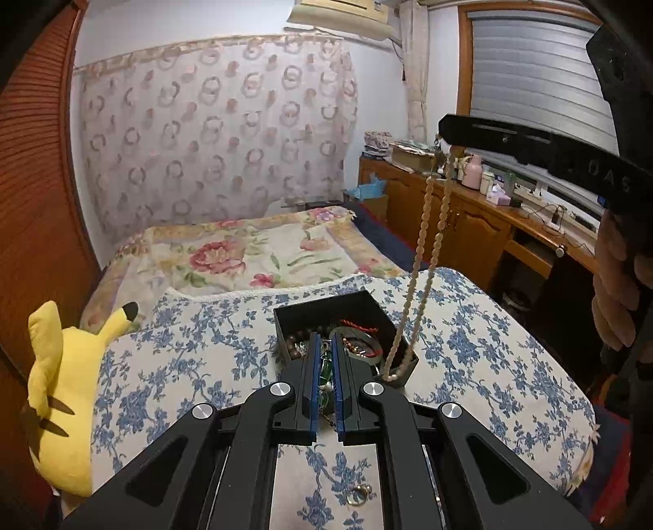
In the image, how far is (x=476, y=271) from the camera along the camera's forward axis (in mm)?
1330

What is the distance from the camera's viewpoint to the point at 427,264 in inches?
41.26

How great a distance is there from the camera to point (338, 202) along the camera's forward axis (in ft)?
7.153

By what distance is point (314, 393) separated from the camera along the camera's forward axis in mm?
81

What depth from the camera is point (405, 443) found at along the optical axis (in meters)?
0.055

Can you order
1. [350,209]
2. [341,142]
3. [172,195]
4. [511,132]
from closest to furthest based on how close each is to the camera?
1. [511,132]
2. [350,209]
3. [172,195]
4. [341,142]

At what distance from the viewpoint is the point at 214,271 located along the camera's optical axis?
929 millimetres

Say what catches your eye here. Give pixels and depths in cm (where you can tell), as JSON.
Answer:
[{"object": "gold ring", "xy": [361, 495]}, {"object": "yellow plush toy", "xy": [65, 391]}, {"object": "black box", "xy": [327, 316], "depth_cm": 33.1}, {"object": "blue-flowered cushion", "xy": [184, 359], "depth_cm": 28.5}, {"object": "long cream bead necklace", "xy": [421, 245]}, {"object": "wooden dresser", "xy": [469, 220], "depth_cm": 129.2}]

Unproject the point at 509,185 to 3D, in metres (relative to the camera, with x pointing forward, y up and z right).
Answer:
(1.249, 0.608, 1.211)

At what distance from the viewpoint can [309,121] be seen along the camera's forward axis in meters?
1.761

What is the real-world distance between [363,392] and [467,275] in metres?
1.583

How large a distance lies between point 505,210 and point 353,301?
1322 millimetres

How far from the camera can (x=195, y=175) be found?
1.640 m

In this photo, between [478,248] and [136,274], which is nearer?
[136,274]

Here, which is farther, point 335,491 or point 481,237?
point 481,237

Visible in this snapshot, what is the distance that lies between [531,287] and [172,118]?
9.098 ft

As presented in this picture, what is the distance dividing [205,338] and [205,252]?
85.8 cm

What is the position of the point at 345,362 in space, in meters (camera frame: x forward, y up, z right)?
(0.095, -0.033, 0.007)
